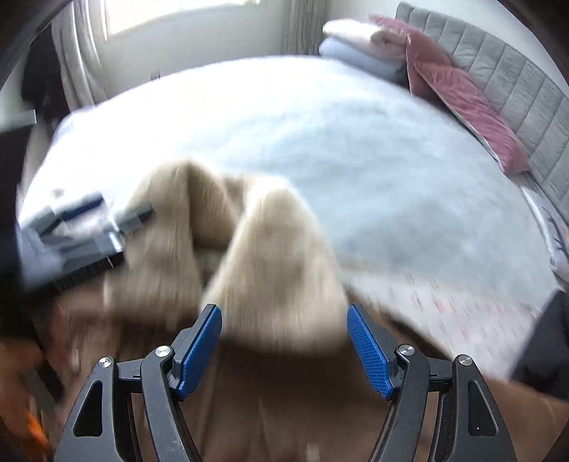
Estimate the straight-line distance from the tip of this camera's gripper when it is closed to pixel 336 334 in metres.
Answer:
0.047

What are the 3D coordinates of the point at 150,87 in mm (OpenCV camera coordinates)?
(-547, -665, 586)

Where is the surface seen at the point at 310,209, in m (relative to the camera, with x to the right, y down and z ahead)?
(0.032, -0.051, 0.270)

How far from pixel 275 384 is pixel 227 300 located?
3.19 inches

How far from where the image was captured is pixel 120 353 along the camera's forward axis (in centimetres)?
15.1

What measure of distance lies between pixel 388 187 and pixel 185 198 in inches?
11.21

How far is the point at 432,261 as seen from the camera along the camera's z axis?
24.0 centimetres

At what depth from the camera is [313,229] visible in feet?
0.589

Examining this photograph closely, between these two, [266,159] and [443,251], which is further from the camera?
[266,159]

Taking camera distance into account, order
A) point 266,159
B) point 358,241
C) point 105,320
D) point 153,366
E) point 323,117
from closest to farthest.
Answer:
point 153,366, point 105,320, point 358,241, point 266,159, point 323,117

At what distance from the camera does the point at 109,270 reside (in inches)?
5.65

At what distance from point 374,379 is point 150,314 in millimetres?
171

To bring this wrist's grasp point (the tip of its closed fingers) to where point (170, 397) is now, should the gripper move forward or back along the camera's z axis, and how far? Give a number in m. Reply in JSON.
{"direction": "back", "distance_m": 0.078}

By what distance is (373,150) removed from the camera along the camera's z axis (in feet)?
1.188

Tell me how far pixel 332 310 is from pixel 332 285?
0.061 feet

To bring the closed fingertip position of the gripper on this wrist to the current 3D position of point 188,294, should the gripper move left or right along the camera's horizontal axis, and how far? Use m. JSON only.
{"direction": "left", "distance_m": 0.079}

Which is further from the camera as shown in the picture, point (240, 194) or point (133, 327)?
point (240, 194)

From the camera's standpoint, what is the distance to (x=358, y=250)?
241mm

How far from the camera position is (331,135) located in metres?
0.375

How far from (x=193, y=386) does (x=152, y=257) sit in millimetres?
130

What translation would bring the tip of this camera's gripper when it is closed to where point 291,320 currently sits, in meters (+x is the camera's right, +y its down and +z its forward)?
(0.004, 0.013, 0.021)

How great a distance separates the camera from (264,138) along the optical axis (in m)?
0.354

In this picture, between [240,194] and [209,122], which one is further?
[209,122]

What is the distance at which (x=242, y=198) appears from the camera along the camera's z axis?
227 mm

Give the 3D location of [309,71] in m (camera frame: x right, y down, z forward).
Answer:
(0.100, -0.710, 0.657)

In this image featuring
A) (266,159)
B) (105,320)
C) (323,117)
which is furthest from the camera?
(323,117)

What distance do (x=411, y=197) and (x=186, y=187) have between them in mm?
317
